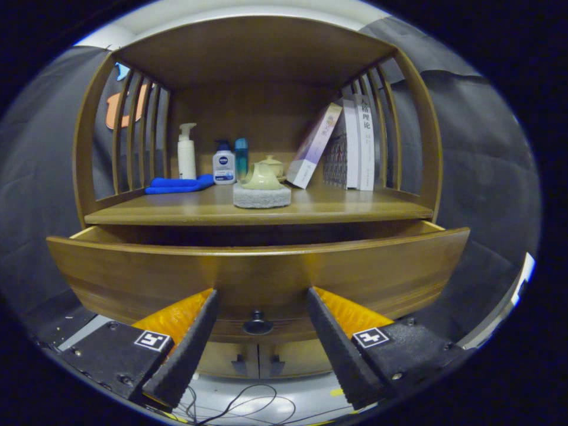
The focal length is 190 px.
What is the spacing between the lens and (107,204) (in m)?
0.235

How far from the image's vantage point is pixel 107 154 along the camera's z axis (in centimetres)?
65.0

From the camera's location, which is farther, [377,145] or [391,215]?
[377,145]

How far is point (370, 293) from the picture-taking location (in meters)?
0.159

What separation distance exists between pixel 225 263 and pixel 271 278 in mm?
37

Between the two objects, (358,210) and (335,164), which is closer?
(358,210)

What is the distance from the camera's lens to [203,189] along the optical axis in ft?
1.394

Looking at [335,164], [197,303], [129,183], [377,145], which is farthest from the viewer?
[335,164]

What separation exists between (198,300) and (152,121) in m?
0.512

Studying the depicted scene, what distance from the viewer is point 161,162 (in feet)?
1.514

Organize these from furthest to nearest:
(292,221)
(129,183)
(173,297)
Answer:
(129,183) > (292,221) > (173,297)

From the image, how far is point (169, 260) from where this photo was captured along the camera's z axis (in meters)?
0.121

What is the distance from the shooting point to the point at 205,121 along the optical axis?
48.0 cm

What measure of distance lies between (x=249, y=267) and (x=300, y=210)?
12.0 cm

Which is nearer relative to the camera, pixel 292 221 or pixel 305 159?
pixel 292 221

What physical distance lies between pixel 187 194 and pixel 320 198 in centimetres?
26.0

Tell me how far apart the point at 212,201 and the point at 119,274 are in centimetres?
18.9

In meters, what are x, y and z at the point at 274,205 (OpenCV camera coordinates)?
(-0.012, -0.010, 0.233)

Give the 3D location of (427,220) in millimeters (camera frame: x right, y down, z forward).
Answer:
(233, 10, 249)

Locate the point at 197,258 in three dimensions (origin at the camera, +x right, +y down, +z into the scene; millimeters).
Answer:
(-60, 37, 124)

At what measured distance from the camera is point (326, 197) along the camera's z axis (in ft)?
1.040

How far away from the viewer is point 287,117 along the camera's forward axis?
508 mm

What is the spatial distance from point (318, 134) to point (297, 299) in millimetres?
368
